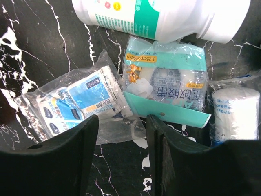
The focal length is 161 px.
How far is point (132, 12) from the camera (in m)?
0.09
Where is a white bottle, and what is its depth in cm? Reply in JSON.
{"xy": [163, 16], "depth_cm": 8.8}
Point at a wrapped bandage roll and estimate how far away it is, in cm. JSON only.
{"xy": [232, 110], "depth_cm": 11.3}
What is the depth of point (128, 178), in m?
0.20
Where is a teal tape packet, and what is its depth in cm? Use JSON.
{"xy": [167, 85], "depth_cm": 13.1}
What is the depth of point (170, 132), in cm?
9.7
